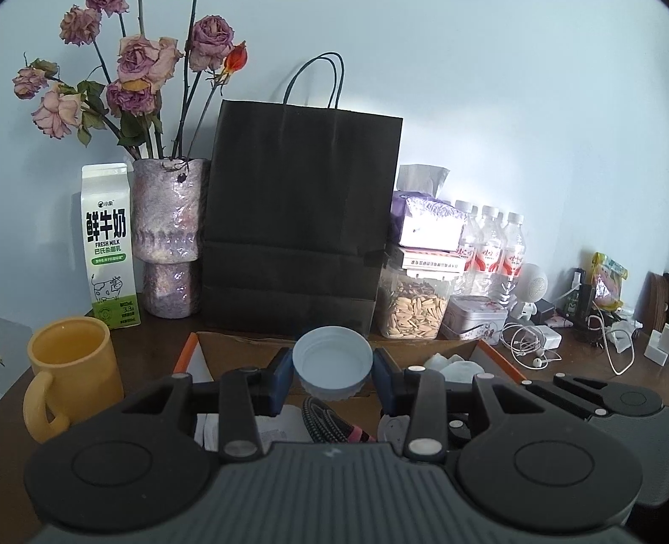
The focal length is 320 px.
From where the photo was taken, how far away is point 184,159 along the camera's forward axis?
376mm

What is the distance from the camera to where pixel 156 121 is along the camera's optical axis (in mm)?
324

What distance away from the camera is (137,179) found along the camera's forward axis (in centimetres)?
36.5

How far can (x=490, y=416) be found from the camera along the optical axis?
6.7 centimetres

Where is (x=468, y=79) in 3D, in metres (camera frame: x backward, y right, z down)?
(-0.478, 0.252, -0.366)

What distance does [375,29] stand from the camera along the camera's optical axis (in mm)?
434

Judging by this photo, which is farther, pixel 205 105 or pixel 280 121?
pixel 205 105

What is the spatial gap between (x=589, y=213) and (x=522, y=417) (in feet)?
2.715

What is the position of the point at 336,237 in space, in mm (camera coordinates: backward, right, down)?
(-434, 3, -47)

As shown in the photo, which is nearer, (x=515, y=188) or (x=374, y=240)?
(x=374, y=240)

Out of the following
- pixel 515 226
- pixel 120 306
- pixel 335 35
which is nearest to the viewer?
pixel 120 306

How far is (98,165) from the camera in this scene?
32.6cm

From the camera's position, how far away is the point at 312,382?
13.1cm

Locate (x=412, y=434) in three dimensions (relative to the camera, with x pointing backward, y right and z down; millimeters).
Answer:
(-64, 18, 37)

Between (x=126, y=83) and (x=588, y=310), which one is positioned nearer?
(x=126, y=83)

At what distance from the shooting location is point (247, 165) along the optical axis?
0.398m

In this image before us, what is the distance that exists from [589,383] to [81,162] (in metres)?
0.769

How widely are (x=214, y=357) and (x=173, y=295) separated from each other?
19.0cm

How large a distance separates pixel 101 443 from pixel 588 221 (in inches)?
35.83

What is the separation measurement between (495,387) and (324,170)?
37.4 cm

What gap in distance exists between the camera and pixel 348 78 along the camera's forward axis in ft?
1.514

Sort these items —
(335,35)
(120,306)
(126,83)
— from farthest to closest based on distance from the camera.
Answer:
1. (335,35)
2. (120,306)
3. (126,83)

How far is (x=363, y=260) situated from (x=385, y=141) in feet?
0.553
